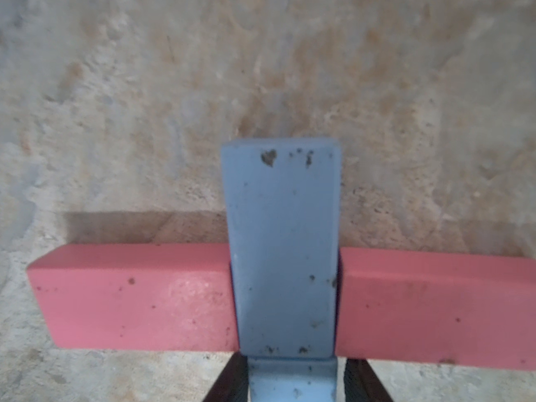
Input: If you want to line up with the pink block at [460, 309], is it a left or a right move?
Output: The pink block at [460, 309] is positioned to the gripper's right.
